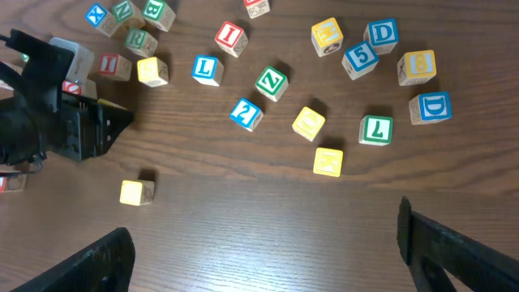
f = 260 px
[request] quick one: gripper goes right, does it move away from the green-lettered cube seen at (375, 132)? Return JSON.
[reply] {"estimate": false}
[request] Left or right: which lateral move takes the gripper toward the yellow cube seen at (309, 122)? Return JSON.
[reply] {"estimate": "right"}
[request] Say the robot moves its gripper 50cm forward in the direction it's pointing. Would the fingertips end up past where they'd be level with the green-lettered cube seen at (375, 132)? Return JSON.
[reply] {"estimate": true}
